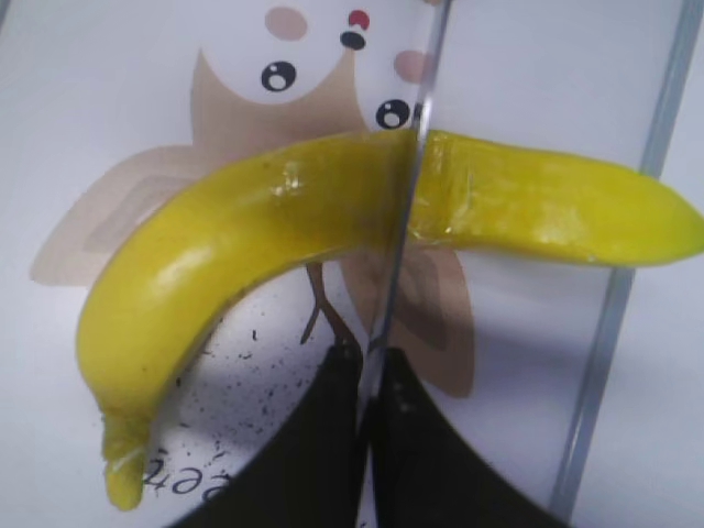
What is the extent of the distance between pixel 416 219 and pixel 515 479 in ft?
0.31

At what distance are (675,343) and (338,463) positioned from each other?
0.15 metres

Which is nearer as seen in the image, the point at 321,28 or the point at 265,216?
the point at 265,216

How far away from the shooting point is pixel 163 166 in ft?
0.49

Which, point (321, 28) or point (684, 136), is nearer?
point (321, 28)

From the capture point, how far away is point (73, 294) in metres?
0.15

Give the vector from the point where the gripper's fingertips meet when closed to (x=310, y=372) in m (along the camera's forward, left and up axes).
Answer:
(0.037, 0.015, -0.004)

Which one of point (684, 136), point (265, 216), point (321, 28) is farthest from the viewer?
point (684, 136)

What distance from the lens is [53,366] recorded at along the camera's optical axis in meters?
0.15

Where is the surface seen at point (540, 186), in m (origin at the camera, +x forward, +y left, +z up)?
(0.133, -0.045, 0.015)

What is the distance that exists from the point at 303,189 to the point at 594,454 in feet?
0.44

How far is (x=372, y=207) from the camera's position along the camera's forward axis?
0.427 ft

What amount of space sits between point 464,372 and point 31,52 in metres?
0.15

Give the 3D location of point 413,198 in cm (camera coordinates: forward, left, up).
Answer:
(12.9, -1.4, 1.2)

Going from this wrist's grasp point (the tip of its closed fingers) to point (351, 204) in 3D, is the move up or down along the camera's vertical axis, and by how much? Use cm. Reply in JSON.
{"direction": "up", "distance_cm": 4.3}

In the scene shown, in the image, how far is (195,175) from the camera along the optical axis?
0.497 feet

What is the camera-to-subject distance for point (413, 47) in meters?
0.16

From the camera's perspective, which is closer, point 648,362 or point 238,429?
point 238,429

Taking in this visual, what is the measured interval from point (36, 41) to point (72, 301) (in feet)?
0.23

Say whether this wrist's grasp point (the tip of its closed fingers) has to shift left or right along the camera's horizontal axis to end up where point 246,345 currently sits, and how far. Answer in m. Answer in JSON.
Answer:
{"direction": "left", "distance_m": 0.033}

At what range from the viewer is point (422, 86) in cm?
15.8

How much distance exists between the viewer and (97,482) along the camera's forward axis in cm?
15.2

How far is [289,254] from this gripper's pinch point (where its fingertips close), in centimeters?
3.6

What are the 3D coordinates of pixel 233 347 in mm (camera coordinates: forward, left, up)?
(154, 34, -28)

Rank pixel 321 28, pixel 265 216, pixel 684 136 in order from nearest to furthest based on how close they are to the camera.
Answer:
pixel 265 216, pixel 321 28, pixel 684 136

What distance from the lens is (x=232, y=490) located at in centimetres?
6.9

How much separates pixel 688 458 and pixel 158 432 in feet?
0.56
